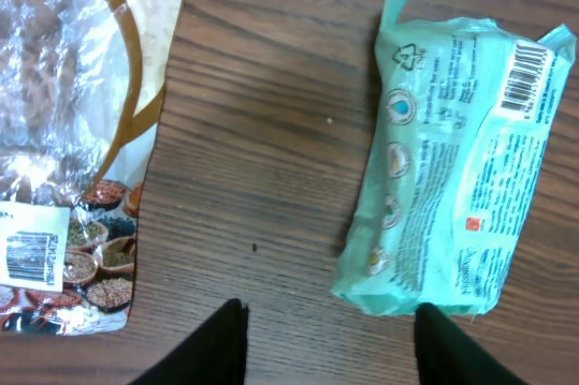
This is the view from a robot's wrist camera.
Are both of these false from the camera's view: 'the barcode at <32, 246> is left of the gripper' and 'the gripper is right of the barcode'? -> No.
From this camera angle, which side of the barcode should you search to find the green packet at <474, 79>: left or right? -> Right.
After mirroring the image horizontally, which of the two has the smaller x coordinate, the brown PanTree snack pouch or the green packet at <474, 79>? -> The green packet.
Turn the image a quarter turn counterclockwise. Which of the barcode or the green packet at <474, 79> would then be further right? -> The barcode.
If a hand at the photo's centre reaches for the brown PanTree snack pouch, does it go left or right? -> Left.
